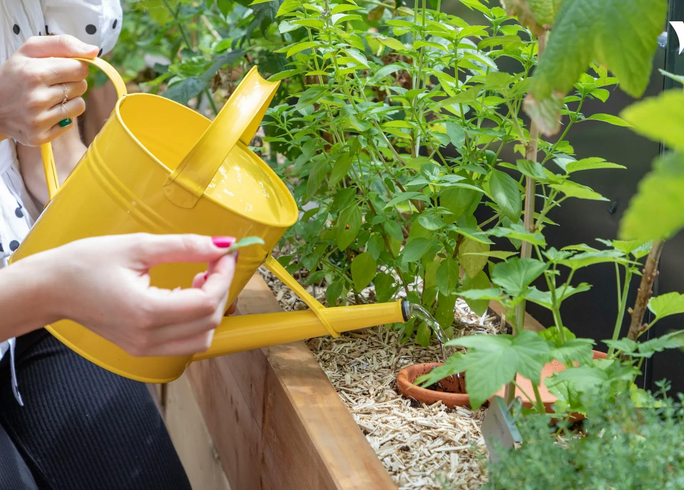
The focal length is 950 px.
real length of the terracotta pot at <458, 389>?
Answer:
approx. 237 mm
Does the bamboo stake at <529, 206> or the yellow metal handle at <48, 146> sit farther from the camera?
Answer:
the yellow metal handle
